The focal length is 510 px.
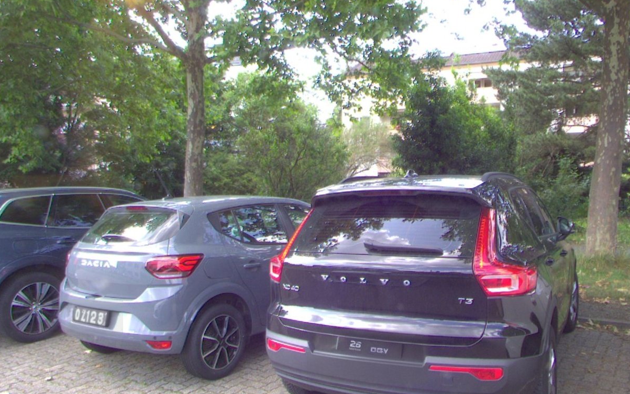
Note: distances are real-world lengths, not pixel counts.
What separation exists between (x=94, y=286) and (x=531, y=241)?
3520 millimetres

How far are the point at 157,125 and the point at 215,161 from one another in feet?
38.6

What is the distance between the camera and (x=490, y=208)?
294 centimetres

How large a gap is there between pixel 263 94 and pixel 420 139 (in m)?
6.57

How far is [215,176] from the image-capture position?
3498 centimetres

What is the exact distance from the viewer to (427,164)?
15.1m

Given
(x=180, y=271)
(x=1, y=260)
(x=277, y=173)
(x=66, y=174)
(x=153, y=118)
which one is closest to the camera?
(x=180, y=271)

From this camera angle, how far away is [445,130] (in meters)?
14.4

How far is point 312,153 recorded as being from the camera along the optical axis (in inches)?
794

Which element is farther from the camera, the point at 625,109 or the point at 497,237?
the point at 625,109

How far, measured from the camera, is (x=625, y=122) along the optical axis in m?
7.97

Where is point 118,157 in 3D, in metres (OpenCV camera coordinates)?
(-10.34, -1.97, 28.25)

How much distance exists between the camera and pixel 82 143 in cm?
2650

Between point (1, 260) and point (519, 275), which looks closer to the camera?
point (519, 275)

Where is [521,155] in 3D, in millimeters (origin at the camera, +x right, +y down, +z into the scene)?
(6157, -1174, 14877)

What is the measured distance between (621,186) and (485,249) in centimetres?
685

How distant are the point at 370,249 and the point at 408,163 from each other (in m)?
13.3

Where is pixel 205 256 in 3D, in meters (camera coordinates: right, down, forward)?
(-0.89, 0.47, 4.30)

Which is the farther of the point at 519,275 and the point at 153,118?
the point at 153,118

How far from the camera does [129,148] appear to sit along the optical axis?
28.7 m

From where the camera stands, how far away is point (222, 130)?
40.3m

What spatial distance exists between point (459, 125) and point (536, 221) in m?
11.2

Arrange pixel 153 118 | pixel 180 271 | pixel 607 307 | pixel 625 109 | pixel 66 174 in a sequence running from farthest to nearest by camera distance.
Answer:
pixel 66 174 > pixel 153 118 > pixel 625 109 > pixel 607 307 > pixel 180 271
